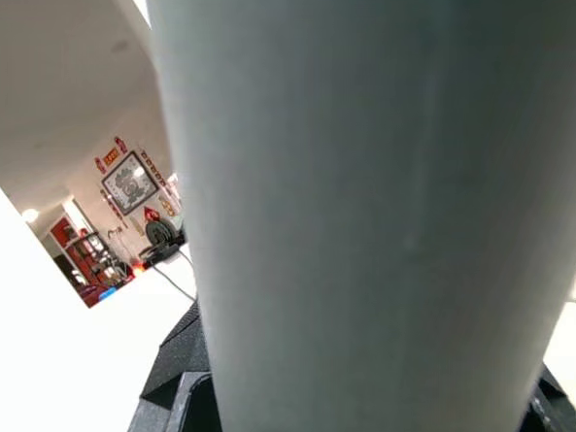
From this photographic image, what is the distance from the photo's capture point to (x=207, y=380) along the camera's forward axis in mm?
65

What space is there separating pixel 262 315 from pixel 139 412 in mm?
28

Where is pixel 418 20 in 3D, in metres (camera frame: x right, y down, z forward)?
(0.012, -0.018, 0.037)

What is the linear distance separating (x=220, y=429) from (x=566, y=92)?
0.069 metres

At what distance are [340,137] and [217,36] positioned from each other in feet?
0.057

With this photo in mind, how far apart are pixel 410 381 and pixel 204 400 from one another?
0.033 meters

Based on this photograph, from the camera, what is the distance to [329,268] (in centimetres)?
4.7

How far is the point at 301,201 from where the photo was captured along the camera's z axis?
0.044 meters

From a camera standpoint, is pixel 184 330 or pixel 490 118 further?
pixel 184 330

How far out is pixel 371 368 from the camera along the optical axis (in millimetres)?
52

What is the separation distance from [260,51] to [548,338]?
0.185ft

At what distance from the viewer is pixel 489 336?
2.00 inches

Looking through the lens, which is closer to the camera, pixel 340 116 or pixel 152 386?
pixel 340 116

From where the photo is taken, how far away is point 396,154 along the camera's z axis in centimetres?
4.0

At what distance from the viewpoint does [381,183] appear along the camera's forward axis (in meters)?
0.042

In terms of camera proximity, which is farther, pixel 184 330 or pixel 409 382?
pixel 184 330

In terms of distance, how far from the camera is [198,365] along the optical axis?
67 mm

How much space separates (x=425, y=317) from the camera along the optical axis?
4.8cm

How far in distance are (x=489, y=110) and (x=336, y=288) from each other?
2.6 centimetres

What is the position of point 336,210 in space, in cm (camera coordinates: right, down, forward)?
(0.5, -0.1, 4.4)

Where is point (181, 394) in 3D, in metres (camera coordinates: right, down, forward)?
(-0.017, 0.029, 0.063)
